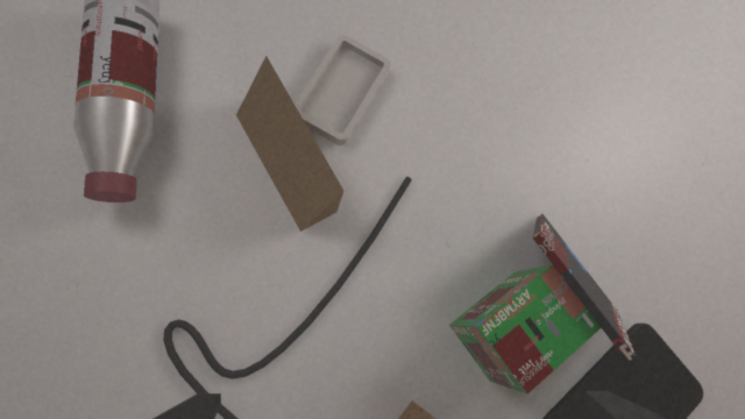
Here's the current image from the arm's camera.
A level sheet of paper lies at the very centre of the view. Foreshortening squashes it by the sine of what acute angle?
75 degrees
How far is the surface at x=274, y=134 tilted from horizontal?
64 degrees
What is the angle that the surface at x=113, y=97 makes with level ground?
16 degrees
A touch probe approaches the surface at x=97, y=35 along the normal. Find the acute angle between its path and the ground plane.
75 degrees
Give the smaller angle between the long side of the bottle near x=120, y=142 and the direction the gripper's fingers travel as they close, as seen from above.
87 degrees
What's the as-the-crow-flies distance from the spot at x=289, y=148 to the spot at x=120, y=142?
0.106 m
